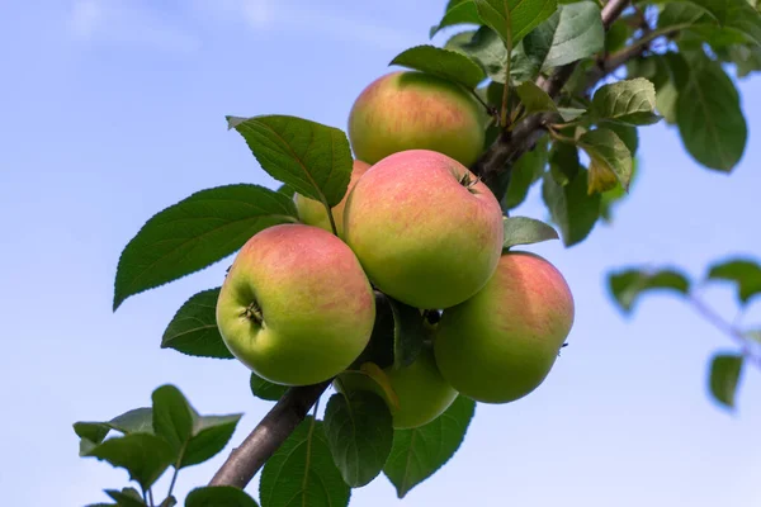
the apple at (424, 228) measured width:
3 inches
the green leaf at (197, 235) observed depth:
27 inches
